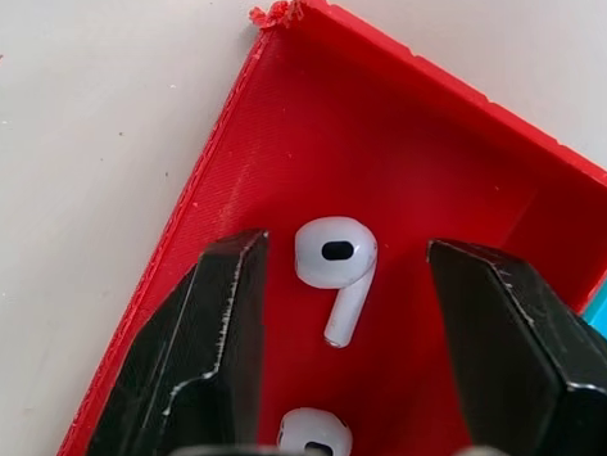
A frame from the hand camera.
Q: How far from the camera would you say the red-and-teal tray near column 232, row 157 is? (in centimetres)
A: 11 cm
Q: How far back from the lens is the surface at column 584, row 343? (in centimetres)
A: 7 cm
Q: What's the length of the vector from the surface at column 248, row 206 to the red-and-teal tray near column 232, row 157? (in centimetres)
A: 1 cm
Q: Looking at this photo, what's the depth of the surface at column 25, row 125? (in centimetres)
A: 10 cm
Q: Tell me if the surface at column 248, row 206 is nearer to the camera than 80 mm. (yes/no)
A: no
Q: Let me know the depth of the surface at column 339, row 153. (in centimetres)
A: 11 cm
